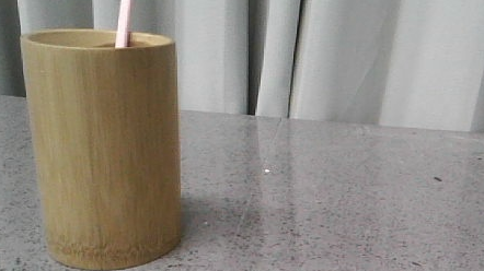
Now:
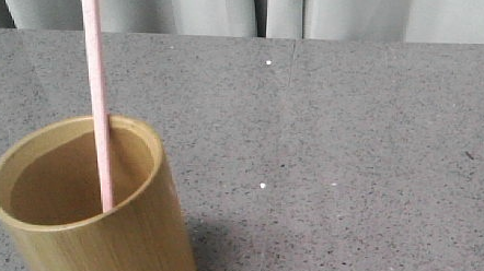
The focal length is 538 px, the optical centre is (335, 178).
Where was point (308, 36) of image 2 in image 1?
[292, 116]
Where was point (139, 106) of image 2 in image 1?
hidden
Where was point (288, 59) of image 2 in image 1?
[274, 126]
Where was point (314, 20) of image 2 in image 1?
[299, 103]
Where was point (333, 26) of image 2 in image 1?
[315, 110]
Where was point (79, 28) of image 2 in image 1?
hidden
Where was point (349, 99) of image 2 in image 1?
[328, 147]
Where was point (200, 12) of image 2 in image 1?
[200, 91]
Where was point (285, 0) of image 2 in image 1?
[275, 82]
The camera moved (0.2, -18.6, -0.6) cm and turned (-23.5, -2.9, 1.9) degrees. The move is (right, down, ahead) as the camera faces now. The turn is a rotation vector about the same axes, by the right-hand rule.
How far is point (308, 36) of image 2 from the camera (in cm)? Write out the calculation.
Same point in image 1: (292, 116)
Lens distortion: small
Without the rotation = (292, 116) rotated by (23.5, 2.9, -1.9) degrees = (309, -132)
Disparity in y = -132 - 36 = -168 px
Pixels from centre = -132 - 178 = -310 px
Depth = (focal length · move down - pixels from centre · move ahead) / disparity = (538 · (-18.6) - (-310) · (-0.6)) / (-168) = (-10006.8 - 186) / (-168) = -10192.8 / (-168) = 60.7 cm
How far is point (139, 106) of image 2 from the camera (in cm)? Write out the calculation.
Same point in image 1: hidden, so can't triangulate
Depth ≈ 50.7 cm
